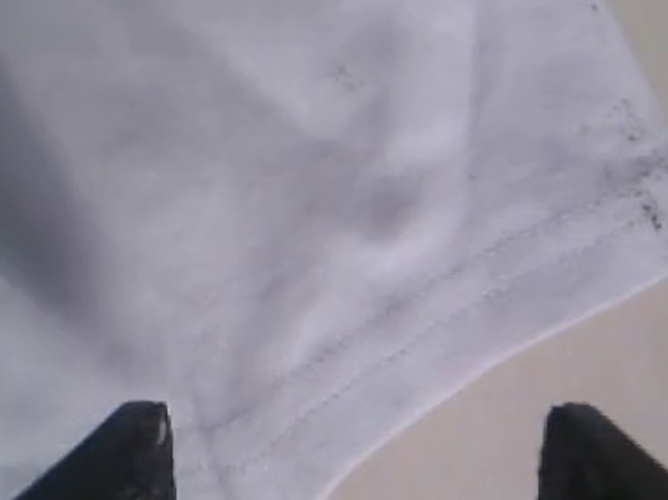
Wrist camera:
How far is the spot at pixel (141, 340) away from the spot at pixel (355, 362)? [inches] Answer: 1.6
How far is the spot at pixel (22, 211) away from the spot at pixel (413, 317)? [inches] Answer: 3.0
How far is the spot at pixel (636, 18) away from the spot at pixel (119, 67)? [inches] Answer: 4.1
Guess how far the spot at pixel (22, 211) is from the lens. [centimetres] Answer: 15.5
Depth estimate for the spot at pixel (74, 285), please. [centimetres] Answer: 15.9
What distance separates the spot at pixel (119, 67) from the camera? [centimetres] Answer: 15.5
